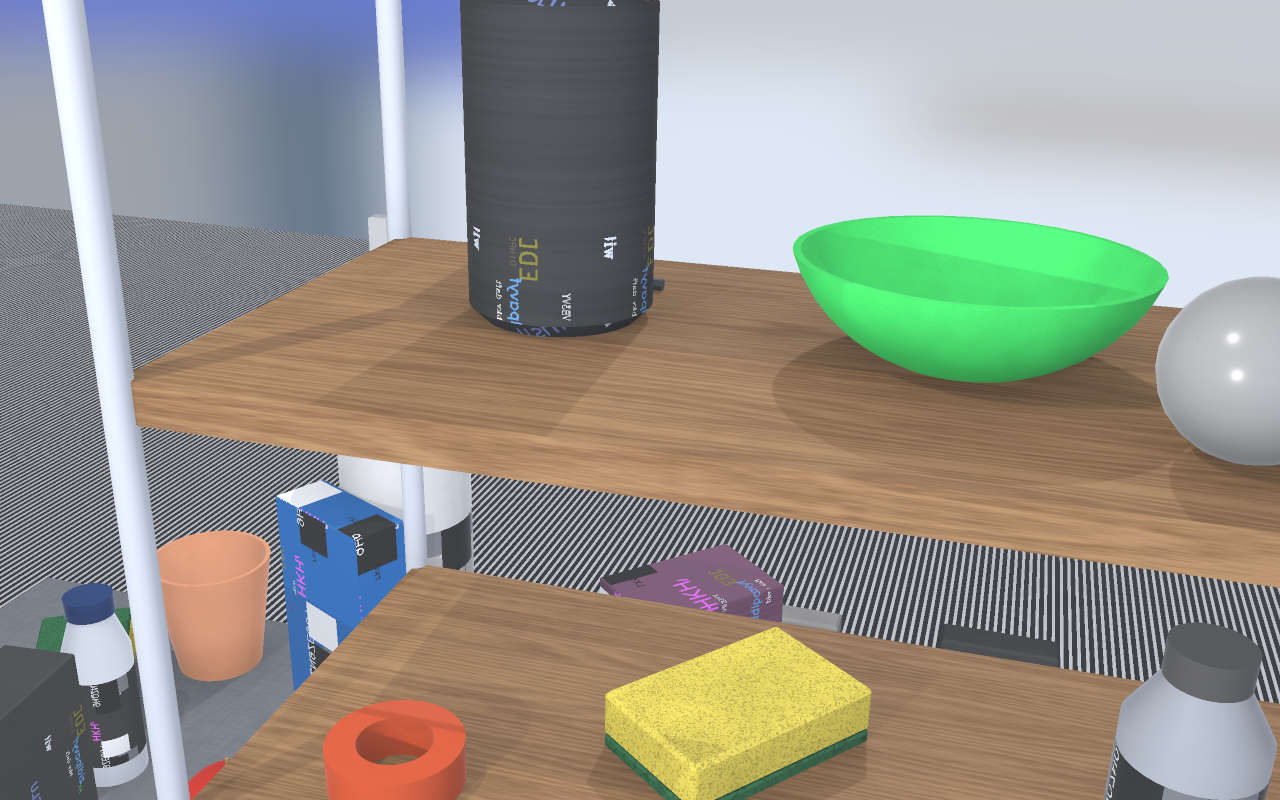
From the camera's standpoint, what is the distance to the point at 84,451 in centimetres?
349.5

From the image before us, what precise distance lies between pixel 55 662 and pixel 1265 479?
1.814ft

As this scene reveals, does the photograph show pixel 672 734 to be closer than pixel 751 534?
Yes

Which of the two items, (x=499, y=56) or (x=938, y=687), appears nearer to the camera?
(x=499, y=56)

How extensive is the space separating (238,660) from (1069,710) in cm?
61.6

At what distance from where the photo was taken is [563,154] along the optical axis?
459mm

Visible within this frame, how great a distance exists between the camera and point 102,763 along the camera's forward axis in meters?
0.822

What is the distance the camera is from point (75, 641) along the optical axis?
0.795 metres

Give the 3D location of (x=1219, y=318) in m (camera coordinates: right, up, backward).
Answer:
(0.168, 0.024, -0.366)

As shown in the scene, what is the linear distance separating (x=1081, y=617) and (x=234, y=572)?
2218mm

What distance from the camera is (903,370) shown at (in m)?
0.462

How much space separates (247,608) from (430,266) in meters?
0.451

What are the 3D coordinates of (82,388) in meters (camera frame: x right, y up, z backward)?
(-1.734, 0.036, -3.943)

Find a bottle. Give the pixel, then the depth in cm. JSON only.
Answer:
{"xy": [1195, 724], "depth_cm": 42.6}

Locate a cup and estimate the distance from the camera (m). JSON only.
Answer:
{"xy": [217, 611], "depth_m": 0.914}

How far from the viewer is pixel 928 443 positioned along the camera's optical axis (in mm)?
398

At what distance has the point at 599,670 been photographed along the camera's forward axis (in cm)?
60.7

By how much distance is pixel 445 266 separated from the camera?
58.3cm

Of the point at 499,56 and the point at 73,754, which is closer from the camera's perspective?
the point at 499,56
